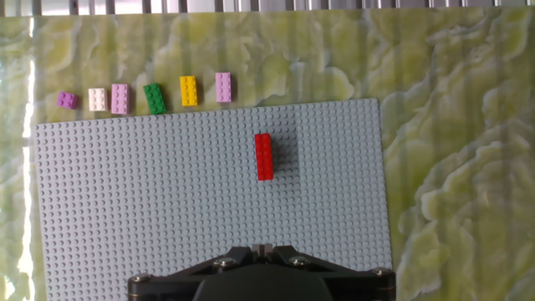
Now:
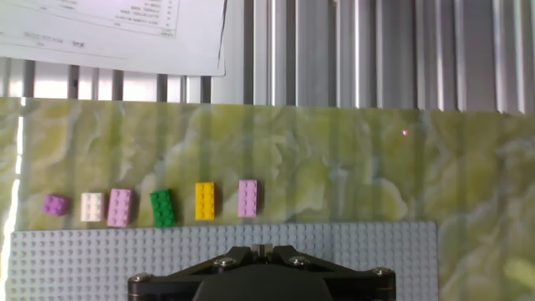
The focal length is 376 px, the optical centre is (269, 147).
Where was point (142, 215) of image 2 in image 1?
[139, 106]
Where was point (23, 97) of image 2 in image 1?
[33, 15]
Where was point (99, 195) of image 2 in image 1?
[103, 89]
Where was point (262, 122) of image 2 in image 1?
[232, 26]
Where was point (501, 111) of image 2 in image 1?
[429, 6]
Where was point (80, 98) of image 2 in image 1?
[80, 14]
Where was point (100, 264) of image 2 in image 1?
[108, 146]
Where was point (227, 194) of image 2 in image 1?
[207, 86]
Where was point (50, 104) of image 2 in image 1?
[56, 20]
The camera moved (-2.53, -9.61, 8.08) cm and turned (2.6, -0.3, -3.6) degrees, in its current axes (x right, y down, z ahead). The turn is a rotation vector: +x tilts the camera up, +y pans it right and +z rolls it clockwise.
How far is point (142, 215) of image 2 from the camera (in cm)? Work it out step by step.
Same point in image 1: (139, 106)
Lens distortion: small
Corrected for the turn = (139, 106) rotated by (-2.6, 0.3, 3.6) degrees = (144, 115)
Disparity in y = 115 - 215 = -100 px
Pixels from centre = 115 - 147 = -32 px
Depth = (focal length × move down - pixels from centre × move ahead) / disparity = (376 × (-9.61) - (-32) × 8.08) / (-100) = (-3613.36 - (-258.56)) / (-100) = -3354.8 / (-100) = 33.5 cm
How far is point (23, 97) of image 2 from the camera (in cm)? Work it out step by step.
Same point in image 1: (33, 15)
Lens distortion: small
Corrected for the turn = (33, 15) rotated by (-2.6, 0.3, 3.6) degrees = (47, 20)
Disparity in y = 20 - 97 = -77 px
Pixels from centre = 20 - 147 = -127 px
Depth = (focal length × move down - pixels from centre × move ahead) / disparity = (376 × (-9.61) - (-127) × 8.08) / (-77) = (-3613.36 - (-1026.16)) / (-77) = -2587.2 / (-77) = 33.6 cm
